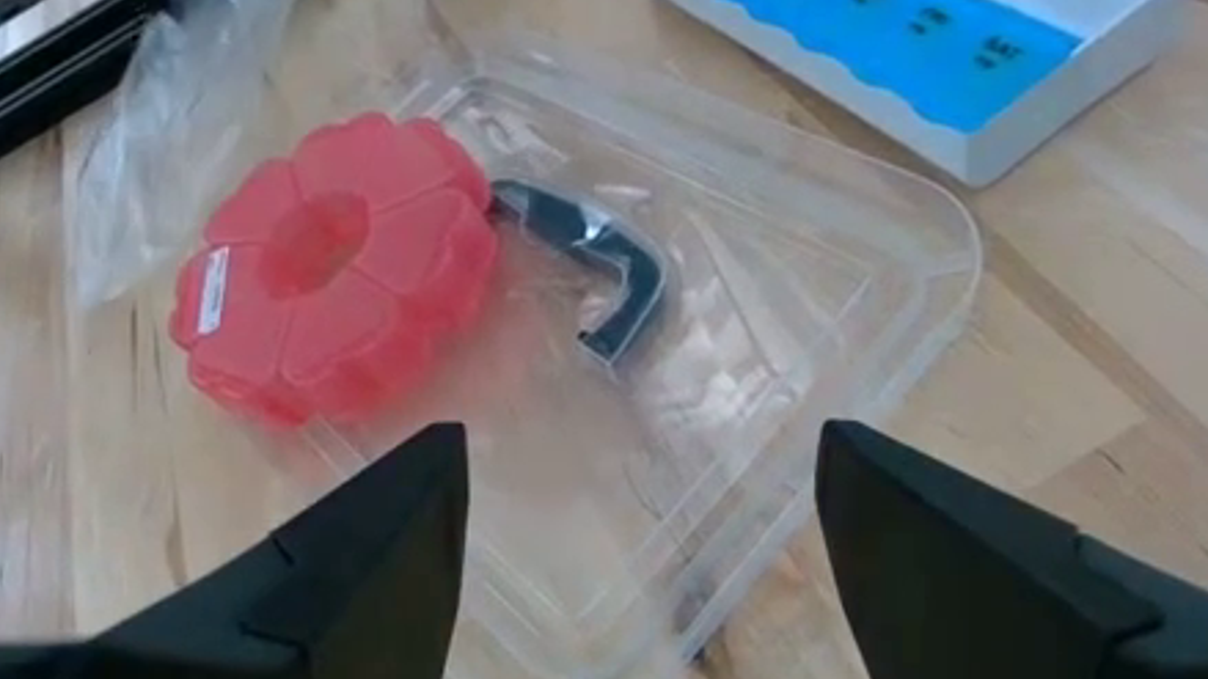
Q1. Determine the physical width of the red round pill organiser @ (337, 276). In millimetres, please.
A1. 122 millimetres

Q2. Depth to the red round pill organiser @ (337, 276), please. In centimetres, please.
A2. 30.6 centimetres

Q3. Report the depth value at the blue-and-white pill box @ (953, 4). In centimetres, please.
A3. 28.1 centimetres

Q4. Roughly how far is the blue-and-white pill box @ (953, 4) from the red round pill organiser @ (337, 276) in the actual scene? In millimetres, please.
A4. 220 millimetres

